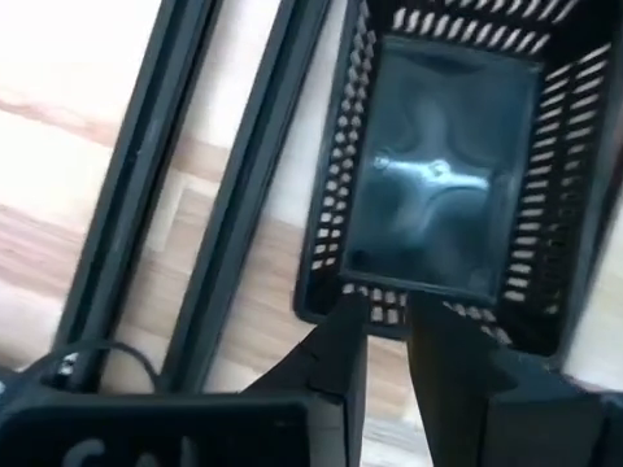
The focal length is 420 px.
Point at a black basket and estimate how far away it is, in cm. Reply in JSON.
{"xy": [466, 162], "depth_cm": 22.0}
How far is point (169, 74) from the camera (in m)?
0.206
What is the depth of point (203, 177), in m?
0.221
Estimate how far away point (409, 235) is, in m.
0.221
